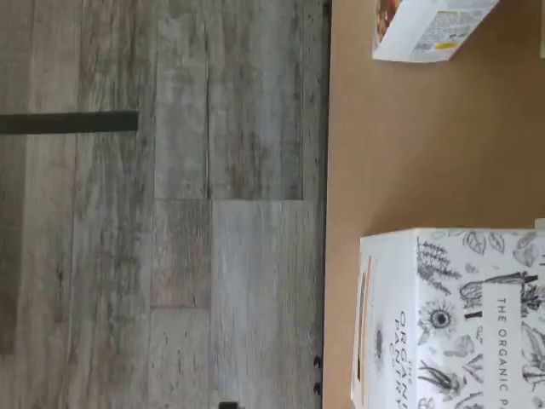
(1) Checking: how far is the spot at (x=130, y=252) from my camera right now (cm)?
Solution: 46.1cm
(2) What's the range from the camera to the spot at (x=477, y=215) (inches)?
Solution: 15.1in
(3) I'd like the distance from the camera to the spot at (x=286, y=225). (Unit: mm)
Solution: 461mm
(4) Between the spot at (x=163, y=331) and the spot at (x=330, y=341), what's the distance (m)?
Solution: 0.159m
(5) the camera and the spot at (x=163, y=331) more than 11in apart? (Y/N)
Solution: Y
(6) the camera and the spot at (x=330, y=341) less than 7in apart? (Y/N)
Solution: N
